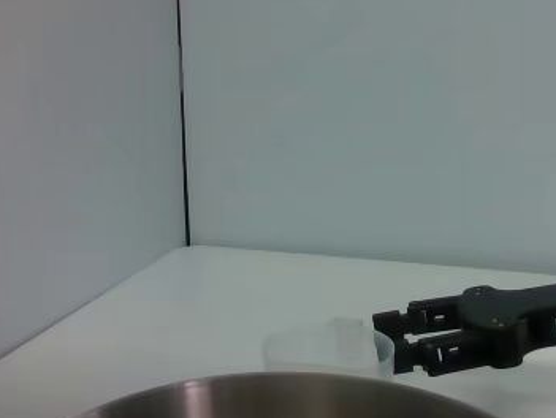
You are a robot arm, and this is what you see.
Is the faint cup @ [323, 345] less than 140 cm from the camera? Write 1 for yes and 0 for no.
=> 1
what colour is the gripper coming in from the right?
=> It's black.
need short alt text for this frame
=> Robot gripper beside a translucent cup
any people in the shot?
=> no, nobody visible
